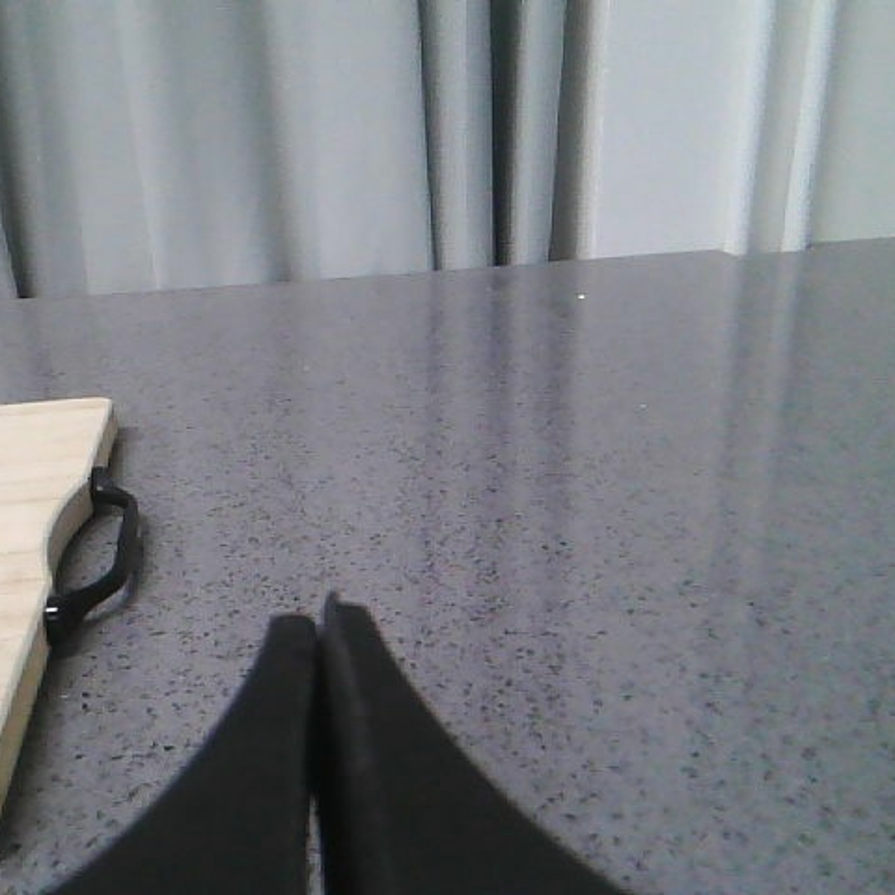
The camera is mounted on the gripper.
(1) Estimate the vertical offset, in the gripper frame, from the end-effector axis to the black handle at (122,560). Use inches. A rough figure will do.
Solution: Shift 3 inches down.
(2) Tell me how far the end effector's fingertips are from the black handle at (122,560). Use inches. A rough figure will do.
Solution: That's about 8 inches.
